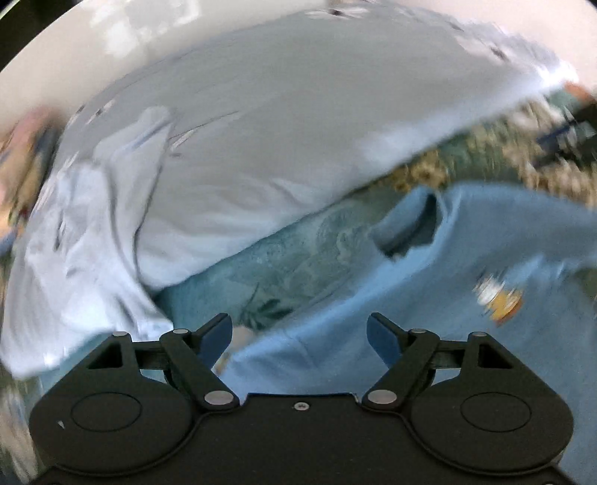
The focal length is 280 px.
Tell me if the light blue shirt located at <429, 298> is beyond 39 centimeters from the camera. No
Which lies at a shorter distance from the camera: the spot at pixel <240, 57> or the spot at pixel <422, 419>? spot at pixel <422, 419>
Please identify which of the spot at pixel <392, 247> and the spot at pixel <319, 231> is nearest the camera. spot at pixel <392, 247>
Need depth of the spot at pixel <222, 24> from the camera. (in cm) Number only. 102.8
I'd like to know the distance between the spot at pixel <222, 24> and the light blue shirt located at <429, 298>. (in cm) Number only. 152.2
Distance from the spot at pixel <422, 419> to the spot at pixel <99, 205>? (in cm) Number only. 40.0
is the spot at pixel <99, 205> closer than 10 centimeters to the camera No
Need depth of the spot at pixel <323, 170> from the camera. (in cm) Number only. 29.7
